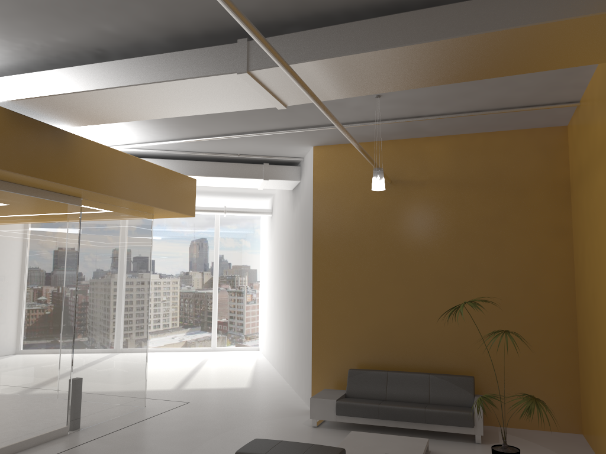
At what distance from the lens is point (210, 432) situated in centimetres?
736

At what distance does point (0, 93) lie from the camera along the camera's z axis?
5.82 m

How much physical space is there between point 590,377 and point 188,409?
603 cm

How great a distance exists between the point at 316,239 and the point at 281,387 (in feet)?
11.5

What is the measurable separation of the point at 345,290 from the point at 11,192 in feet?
16.7

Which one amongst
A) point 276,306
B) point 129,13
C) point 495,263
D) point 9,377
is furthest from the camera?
point 276,306

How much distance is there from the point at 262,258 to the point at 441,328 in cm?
898

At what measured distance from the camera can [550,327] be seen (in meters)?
7.70

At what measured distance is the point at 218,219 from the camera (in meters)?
16.8

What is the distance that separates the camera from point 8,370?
20.8 feet

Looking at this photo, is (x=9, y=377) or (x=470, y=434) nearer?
(x=9, y=377)

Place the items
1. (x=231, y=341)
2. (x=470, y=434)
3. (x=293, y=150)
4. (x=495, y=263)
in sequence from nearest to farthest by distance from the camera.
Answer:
(x=470, y=434) → (x=495, y=263) → (x=293, y=150) → (x=231, y=341)

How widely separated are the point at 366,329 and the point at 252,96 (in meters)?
4.63

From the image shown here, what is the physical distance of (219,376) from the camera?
11815 mm

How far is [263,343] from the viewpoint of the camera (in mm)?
15666

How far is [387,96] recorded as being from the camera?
679cm

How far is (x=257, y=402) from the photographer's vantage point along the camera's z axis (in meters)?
9.23

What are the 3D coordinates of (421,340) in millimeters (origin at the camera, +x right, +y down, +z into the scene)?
(1873, 1789, 8285)

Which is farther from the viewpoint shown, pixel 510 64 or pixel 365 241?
pixel 365 241

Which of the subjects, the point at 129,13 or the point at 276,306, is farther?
the point at 276,306

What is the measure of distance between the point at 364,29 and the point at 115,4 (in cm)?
219

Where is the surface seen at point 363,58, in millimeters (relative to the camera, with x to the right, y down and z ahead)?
(526, -1473, 4593)

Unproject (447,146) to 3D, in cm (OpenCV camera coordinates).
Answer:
(233, -131, 848)
